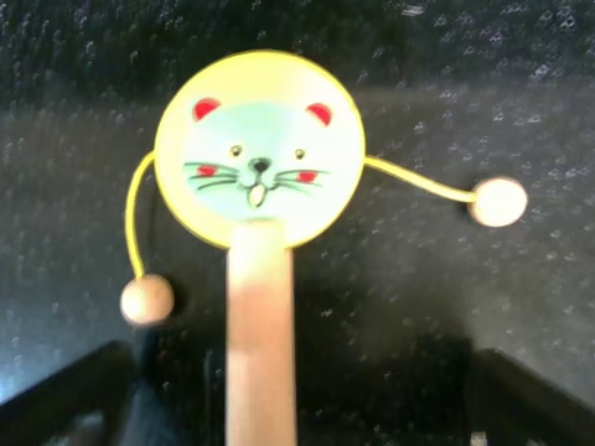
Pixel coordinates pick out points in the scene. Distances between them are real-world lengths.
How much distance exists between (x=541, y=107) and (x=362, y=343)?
3.04 inches

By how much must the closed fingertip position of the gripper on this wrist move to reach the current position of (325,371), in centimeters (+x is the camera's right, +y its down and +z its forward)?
(0.6, 0.6, 0.3)

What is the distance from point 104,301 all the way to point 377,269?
0.073 meters

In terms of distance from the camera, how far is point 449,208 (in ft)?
0.344

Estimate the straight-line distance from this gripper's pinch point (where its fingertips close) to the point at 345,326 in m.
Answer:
0.013

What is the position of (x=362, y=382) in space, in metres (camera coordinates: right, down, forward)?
(0.016, 0.040, 0.101)

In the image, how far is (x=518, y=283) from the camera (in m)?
0.102

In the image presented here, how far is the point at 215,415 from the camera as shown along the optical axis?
103 millimetres

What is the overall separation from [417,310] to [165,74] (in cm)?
9.2

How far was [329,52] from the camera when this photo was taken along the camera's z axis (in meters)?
0.109

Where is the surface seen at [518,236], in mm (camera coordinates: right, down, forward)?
(57, 3, 103)

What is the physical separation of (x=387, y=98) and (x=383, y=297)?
0.172ft

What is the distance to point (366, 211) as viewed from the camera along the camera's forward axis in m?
0.105

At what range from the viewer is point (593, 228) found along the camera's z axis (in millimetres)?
102

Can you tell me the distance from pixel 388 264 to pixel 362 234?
0.41 inches

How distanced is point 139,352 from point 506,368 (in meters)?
0.088

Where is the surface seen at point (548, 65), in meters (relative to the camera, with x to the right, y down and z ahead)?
(0.066, -0.042, 0.106)

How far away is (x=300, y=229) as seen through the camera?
0.094 meters

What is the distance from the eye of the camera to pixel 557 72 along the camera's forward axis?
0.106 meters

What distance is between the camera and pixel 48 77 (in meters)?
0.113

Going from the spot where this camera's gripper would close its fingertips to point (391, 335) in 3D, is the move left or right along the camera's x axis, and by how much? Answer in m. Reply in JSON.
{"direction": "right", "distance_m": 0.022}
